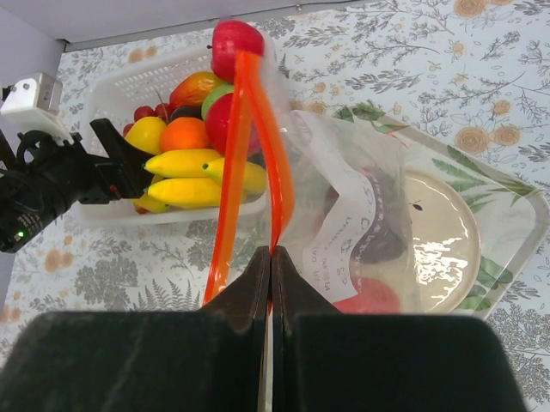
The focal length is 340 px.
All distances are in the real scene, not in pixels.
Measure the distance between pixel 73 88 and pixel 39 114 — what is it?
1.657ft

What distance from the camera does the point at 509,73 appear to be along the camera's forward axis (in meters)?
0.439

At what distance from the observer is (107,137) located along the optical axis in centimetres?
37.7

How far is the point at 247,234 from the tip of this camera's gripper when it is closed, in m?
0.373

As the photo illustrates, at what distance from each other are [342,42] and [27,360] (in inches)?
23.24

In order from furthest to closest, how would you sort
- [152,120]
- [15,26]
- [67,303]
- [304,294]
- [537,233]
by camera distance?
1. [15,26]
2. [67,303]
3. [152,120]
4. [537,233]
5. [304,294]

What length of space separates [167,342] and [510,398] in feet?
0.102

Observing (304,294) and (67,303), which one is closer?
(304,294)

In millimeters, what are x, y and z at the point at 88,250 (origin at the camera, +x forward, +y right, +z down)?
(649, -362, 78)

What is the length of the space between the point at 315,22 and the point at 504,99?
31.0 centimetres

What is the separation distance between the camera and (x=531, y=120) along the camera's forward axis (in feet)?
1.379

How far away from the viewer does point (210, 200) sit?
1.356 feet

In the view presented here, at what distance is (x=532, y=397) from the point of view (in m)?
0.373

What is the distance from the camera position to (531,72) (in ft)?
1.410

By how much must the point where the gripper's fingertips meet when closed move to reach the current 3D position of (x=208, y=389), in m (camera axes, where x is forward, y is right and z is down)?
(-0.116, -0.005, -0.001)

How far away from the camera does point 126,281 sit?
60.2cm

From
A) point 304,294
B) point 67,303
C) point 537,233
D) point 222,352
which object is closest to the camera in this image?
point 222,352

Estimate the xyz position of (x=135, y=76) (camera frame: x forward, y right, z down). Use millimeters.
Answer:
(556, -232, -221)

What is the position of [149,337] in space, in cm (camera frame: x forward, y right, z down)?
(3.2, -1.2, 1.2)

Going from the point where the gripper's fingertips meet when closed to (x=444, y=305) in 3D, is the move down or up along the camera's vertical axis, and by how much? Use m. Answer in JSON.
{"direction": "down", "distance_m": 0.095}

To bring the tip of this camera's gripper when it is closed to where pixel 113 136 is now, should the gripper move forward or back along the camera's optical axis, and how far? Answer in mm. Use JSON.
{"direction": "forward", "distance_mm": 229}

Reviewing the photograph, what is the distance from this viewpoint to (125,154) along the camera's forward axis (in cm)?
40.1

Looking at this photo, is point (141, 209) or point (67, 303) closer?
point (141, 209)

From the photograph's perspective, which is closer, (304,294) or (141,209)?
(304,294)

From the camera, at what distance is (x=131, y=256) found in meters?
0.608

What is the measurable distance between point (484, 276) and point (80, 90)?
33.07 inches

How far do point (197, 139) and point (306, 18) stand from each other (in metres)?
0.308
